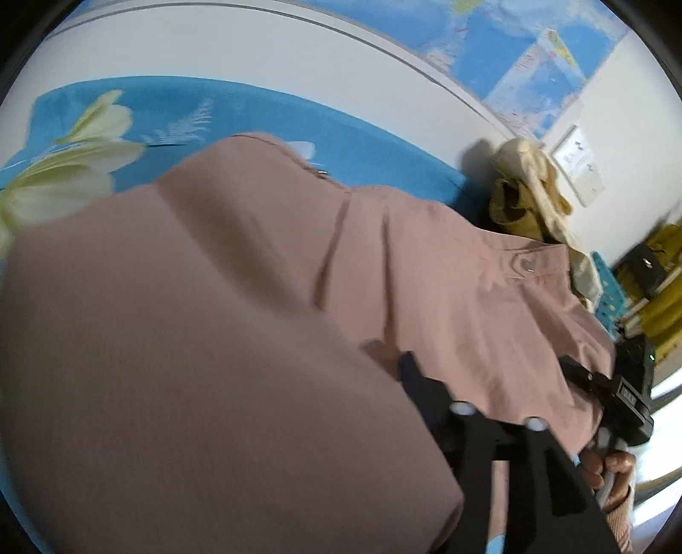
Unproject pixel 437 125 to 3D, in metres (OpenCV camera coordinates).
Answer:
(0.126, -0.223, 0.275)

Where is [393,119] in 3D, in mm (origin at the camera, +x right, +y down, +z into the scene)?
(65, -218, 268)

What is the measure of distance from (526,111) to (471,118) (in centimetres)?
10.4

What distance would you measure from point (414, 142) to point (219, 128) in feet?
0.805

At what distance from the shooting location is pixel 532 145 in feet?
0.817

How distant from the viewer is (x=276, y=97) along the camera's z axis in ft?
0.718

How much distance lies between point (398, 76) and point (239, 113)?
0.603 feet

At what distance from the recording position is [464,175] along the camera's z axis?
1.131ft

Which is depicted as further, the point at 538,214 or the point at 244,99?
the point at 538,214

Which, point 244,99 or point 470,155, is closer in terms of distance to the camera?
point 244,99

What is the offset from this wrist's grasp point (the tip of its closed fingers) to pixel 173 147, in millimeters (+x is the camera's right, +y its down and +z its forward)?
(-146, -163, 36)

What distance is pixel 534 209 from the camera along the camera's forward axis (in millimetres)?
272

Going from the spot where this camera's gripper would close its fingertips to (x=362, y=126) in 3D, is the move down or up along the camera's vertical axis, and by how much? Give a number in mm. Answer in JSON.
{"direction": "up", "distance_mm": 235}

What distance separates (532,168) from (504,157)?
0.044m

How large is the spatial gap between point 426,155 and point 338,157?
0.125 meters

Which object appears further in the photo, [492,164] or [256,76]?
[492,164]

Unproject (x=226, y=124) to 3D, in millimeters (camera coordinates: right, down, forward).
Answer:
(-124, -185, 221)

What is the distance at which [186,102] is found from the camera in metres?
0.188

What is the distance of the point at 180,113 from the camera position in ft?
0.634

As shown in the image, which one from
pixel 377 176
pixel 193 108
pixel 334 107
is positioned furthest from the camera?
pixel 377 176

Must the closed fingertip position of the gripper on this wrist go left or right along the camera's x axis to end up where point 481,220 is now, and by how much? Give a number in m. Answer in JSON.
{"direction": "right", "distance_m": 0.240}

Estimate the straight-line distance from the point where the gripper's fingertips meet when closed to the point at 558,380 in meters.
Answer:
0.189

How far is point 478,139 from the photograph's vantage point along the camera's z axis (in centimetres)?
29.1

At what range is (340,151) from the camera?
27.6cm

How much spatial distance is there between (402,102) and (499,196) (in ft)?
0.603

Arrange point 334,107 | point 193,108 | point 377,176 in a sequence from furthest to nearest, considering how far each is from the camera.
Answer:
point 377,176, point 334,107, point 193,108

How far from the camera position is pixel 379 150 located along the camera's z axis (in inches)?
11.26
